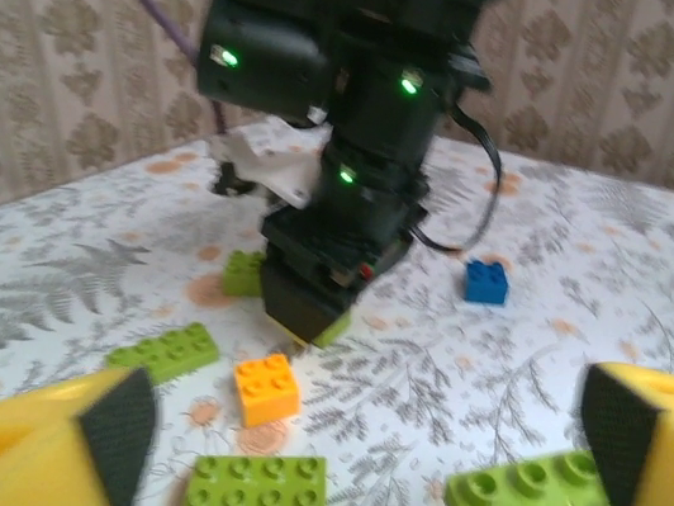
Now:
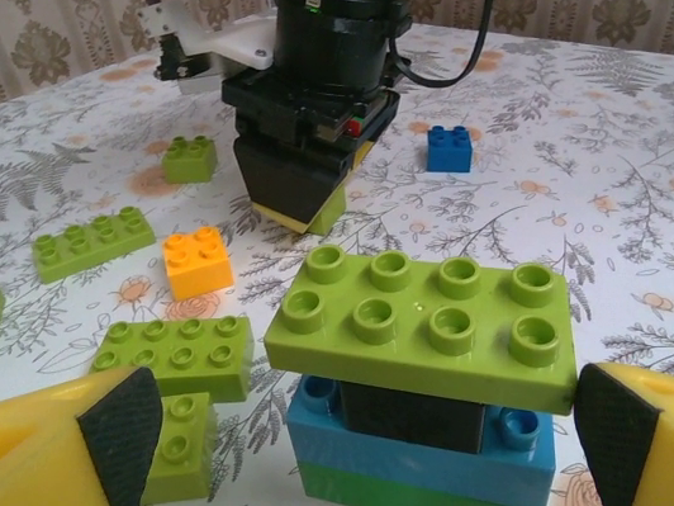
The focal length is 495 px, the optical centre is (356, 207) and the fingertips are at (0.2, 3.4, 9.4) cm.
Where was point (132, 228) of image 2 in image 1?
[200, 346]
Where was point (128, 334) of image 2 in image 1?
[216, 469]
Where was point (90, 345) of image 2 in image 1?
[167, 471]
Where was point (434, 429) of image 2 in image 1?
out of view
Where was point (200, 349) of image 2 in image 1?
[287, 491]
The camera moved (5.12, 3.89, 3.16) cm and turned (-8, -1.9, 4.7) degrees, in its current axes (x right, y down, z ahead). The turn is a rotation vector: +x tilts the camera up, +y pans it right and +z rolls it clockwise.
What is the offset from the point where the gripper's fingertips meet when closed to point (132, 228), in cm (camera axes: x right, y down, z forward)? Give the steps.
Match in image 1: (200, 346)
Lens distortion: small
Corrected for the turn = (200, 346) rotated by (8, 1.9, -4.7) degrees = (231, 284)
Shift in x = 231 - 132 = 99 px
Pixels from centre = 231 - 356 = -125 px
Depth = (focal length × move right - pixels from centre × move ahead) / shift = (495 × 5.12 - (-125) × 3.16) / 99 = (2534.4 - (-395)) / 99 = 2929.4 / 99 = 29.6 cm
Right of the camera ≈ -13.5 cm
Down from the camera ≈ 1.3 cm
From the fingertips = (right, down, depth) - fingertips = (-13.5, 1.3, 29.6) - (0.2, 3.4, 9.4) = (-13.7, -2.1, 20.2) cm
Is that point where the fingertips would close? no
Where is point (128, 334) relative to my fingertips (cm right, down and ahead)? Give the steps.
Match in image 1: (216, 469)
Lens distortion: small
Corrected for the turn = (216, 469) rotated by (8, 1.9, -4.7) degrees = (259, 393)
Shift in x = 259 - 128 = 131 px
Pixels from centre = 259 - 356 = -97 px
Depth = (focal length × move right - pixels from centre × move ahead) / shift = (495 × 5.12 - (-97) × 3.16) / 131 = (2534.4 - (-306.52)) / 131 = 2840.92 / 131 = 21.7 cm
Right of the camera = (x - centre x) × depth / focal length = (128 - 356) × 21.7 / 495 = -10.0 cm
Down from the camera = (y - centre y) × depth / focal length = (334 - 207) × 21.7 / 495 = 5.6 cm
From the fingertips = (right, down, depth) - fingertips = (-10.0, 5.6, 21.7) - (0.2, 3.4, 9.4) = (-10.2, 2.2, 12.3) cm
Is that point where the fingertips would close? no
